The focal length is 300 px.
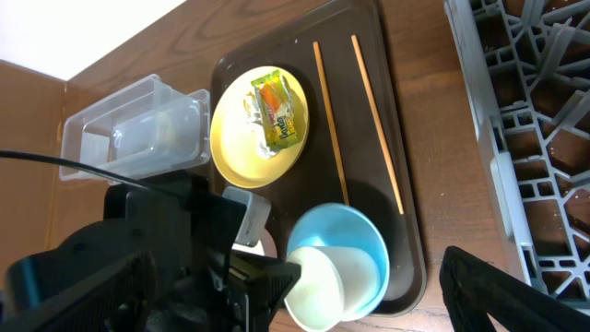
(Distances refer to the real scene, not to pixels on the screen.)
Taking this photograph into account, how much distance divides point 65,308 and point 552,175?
0.34 m

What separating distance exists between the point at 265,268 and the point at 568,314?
212 millimetres

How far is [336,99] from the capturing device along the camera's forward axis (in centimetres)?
40.1

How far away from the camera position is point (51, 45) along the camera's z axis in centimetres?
74.8

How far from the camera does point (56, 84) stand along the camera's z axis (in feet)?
2.95

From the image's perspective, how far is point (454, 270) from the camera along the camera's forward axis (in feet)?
0.29

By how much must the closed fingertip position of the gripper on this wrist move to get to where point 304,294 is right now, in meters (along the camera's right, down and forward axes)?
(0.012, 0.091, 0.194)

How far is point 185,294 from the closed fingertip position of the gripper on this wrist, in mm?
143

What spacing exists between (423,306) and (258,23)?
1.559 feet

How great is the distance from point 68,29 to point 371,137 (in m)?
0.76

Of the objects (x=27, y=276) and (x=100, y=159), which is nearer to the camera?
(x=27, y=276)

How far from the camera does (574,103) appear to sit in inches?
8.60

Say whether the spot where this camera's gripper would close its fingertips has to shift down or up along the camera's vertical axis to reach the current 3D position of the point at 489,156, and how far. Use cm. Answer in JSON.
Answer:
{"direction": "up", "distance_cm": 4.2}

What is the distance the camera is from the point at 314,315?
0.916ft

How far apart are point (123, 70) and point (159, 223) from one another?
0.70 m

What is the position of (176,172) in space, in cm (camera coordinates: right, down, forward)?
(-19.6, 1.4, 50.7)

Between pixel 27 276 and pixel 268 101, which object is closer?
pixel 27 276

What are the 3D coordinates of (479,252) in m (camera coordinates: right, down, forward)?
(0.186, 0.087, 0.294)

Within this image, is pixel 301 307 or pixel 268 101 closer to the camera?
pixel 301 307

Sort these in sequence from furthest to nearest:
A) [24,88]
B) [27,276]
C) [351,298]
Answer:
[24,88] → [351,298] → [27,276]

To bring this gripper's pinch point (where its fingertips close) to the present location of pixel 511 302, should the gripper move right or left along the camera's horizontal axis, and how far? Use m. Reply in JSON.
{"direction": "right", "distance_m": 0.049}

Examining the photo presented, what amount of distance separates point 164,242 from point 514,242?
0.765ft

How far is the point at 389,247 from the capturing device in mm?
337

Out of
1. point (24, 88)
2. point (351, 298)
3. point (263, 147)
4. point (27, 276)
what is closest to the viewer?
point (27, 276)

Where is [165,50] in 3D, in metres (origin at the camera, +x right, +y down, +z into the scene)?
(-0.275, -0.248, 0.645)

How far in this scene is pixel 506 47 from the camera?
0.29 m

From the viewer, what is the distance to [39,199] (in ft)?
2.74
